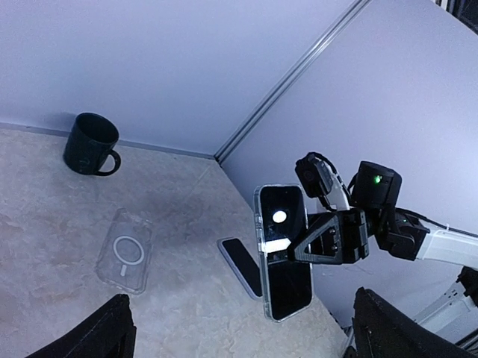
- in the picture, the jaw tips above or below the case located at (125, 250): below
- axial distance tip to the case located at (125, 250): 24 cm
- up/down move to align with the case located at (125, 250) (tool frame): down: 19 cm
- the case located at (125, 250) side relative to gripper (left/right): left
